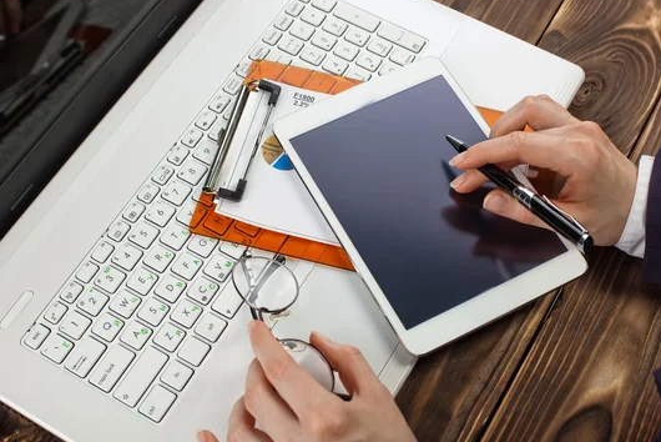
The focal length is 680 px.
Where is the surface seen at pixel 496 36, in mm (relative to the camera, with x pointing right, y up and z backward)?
(185, 204, -759)

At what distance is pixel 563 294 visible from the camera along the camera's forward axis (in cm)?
66

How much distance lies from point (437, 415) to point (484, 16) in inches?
18.5

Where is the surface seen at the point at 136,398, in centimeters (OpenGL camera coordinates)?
(-17, -15, -59)

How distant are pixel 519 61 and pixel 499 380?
0.34 m

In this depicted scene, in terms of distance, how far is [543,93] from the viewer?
2.38ft

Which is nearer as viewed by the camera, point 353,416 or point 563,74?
point 353,416

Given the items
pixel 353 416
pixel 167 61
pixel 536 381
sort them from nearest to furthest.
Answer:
1. pixel 353 416
2. pixel 536 381
3. pixel 167 61

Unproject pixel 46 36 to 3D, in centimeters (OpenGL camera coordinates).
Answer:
(-26, 17, -64)

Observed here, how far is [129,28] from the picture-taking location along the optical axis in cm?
72

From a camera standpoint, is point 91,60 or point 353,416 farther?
point 91,60

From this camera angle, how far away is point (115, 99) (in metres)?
0.72

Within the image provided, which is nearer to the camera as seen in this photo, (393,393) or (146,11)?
(393,393)

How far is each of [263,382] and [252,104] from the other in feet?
0.98

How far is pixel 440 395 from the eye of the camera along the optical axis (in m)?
0.62

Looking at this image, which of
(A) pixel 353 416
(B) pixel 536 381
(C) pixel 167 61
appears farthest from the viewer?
(C) pixel 167 61

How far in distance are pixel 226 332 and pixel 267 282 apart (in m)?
0.06

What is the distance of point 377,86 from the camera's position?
0.69m

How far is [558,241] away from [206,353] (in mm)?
334

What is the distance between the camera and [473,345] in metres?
0.63

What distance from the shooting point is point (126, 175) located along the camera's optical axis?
2.25 feet

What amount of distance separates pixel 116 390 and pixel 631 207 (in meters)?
0.50

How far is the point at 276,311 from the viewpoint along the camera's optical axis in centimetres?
62
